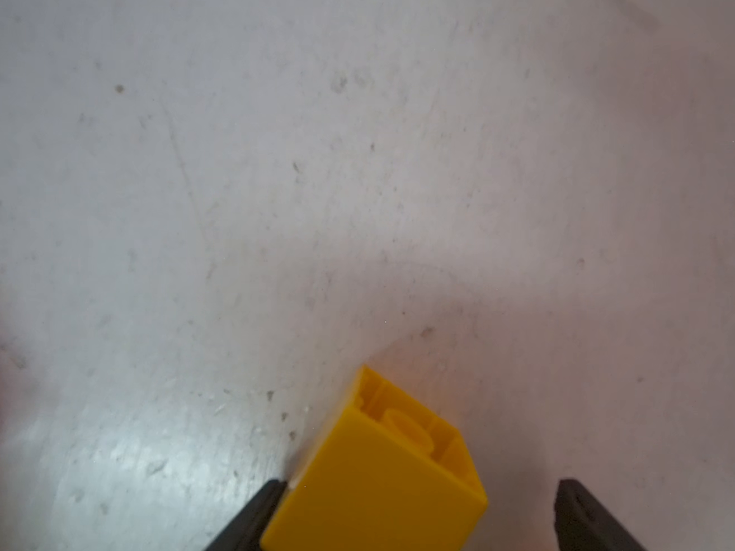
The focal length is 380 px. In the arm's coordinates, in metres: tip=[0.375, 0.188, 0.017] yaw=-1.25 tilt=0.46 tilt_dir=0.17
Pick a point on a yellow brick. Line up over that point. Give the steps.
Yellow brick: at (378, 493)
Going straight down, the gripper lands at: (421, 502)
Gap right in the image ~ -0.010 m
Gap up in the image ~ 0.015 m
Image right, in the arm's axes = (cos(yaw), sin(yaw)) = (cos(-1.25), sin(-1.25)) = (0.315, -0.949)
Image up, in the arm's axes = (-sin(yaw), cos(yaw)) = (0.949, 0.315)
Move = gap right * image right + gap up * image up = -0.010 * (0.315, -0.949) + 0.015 * (0.949, 0.315) = (0.011, 0.014) m
Goal = tip + move = (0.375, 0.188) + (0.011, 0.014) = (0.386, 0.202) m
Distance to move = sqrt(0.011**2 + 0.014**2) = 0.018 m
Lined up to begin with (within 0.02 m)? 0.018 < 0.02, so yes
